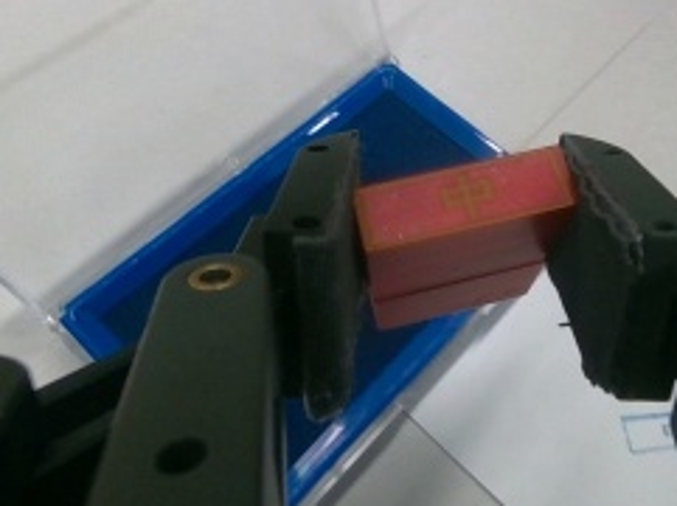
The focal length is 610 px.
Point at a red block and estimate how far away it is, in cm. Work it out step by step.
Position in the image: (462, 223)
Edge pixels: (368, 258), (569, 214)
Apparent span = √((569 - 368)² + (258 - 214)²) = 206 px
Actual span ≈ 2.9 cm
Distance = focal length × actual span / apparent span = 610 × 2.9 / 206 = 8.6 cm
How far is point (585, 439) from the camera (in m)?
0.18
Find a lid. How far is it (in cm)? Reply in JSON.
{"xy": [141, 80], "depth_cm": 19.9}
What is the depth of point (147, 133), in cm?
20.8
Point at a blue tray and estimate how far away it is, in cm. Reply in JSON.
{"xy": [417, 136], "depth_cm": 20.4}
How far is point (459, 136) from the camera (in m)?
0.20
